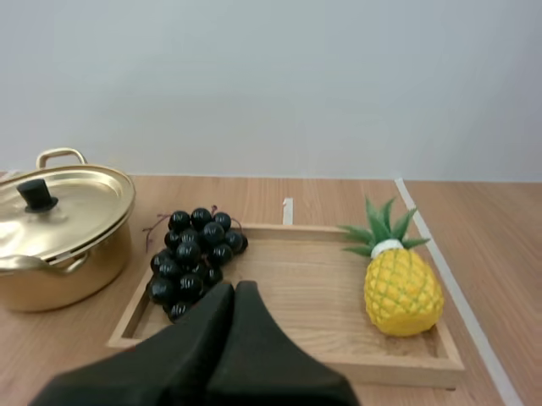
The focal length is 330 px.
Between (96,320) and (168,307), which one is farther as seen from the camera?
(96,320)

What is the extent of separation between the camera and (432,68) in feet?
1.331

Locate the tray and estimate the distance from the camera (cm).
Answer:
[297,280], 32.1 cm

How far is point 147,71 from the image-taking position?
1.406 feet

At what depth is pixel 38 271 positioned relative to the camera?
241 millimetres

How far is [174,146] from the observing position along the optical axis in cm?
49.0

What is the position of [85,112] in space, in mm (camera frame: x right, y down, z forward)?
(-269, -136, 467)

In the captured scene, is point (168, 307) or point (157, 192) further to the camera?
point (157, 192)

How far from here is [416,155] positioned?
47.4 centimetres

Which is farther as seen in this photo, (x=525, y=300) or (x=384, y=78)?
(x=384, y=78)

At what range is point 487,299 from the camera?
30.9 centimetres

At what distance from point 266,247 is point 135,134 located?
0.275 meters

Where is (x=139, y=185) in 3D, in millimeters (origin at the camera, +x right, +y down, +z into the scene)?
(-202, -31, 494)

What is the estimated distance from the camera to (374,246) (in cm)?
29.6

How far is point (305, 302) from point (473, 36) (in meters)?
0.365

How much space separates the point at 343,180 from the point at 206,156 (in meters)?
0.211

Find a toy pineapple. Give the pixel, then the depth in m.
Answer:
[400, 283], 0.242 m

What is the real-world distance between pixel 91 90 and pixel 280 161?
281 mm

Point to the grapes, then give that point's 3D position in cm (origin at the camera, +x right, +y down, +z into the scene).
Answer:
(190,254), at (-6.9, 4.0, 27.7)

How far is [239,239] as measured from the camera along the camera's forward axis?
326mm
